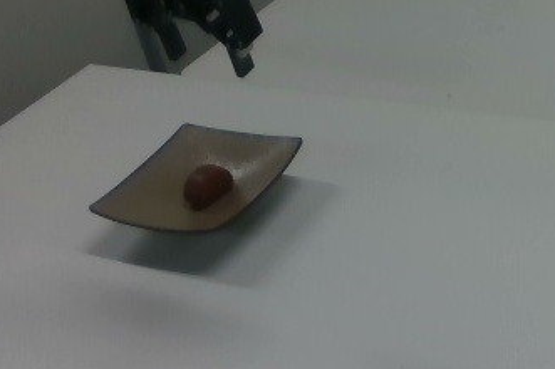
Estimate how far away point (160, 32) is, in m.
1.041
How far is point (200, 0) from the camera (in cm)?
96.3
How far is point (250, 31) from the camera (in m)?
0.979
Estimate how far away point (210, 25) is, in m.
0.976
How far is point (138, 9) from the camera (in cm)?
102.5
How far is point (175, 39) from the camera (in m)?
1.056
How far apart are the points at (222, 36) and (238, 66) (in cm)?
4.0
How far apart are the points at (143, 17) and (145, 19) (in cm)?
0.3
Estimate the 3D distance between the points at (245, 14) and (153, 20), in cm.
11.9
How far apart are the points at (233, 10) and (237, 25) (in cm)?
1.5
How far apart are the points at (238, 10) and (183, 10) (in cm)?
5.7
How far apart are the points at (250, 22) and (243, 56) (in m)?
0.039
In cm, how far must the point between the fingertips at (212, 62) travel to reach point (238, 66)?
5.2
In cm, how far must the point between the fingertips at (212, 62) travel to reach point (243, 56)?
6.1
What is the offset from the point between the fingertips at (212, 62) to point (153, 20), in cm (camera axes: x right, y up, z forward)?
-5.5, 4.0, -2.1
